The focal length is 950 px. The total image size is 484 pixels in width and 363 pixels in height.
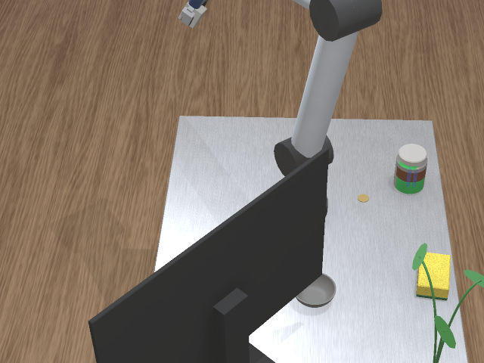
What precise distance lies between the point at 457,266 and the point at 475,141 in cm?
58.5

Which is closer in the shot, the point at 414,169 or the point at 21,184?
the point at 414,169

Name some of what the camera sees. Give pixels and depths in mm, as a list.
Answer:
- bowl (318, 293): 1894 mm

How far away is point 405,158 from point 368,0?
0.538m

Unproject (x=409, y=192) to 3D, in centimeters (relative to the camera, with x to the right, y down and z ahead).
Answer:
(37.0, 2.4, 209.4)

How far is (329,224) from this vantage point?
204.1 cm

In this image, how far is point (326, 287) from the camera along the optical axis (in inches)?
74.61

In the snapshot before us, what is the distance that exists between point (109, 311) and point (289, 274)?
442mm

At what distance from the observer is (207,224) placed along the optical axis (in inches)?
80.54

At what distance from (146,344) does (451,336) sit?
0.469m

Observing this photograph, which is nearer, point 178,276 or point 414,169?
point 178,276

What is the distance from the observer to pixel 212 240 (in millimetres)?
1423

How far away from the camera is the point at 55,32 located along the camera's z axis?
12.198 feet

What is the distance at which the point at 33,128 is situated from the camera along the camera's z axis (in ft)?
10.759

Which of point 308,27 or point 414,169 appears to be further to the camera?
point 308,27

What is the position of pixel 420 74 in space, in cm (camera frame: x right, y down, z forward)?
(65.2, -39.1, 346.9)

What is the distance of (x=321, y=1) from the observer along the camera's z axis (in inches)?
62.70

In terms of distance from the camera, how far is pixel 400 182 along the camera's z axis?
208.7cm
